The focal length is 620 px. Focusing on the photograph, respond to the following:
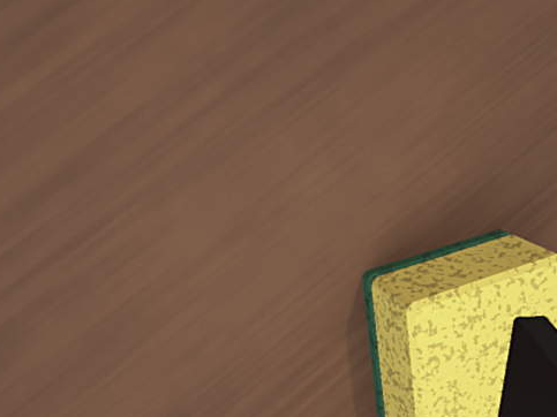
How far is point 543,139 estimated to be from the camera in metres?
0.256

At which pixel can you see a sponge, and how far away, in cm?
[453,342], 22.3 cm

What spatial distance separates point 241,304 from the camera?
225mm

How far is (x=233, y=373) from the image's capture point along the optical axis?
23.1 cm

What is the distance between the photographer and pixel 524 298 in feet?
0.754

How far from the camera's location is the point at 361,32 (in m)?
0.213

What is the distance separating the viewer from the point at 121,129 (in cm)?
19.1

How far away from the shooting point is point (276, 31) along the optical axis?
20.1 centimetres

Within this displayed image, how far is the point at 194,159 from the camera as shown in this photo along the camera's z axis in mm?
203

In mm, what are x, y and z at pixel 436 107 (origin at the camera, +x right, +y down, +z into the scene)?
(58, -38, 233)

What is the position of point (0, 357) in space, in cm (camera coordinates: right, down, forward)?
(-9.0, 4.8, 19.6)
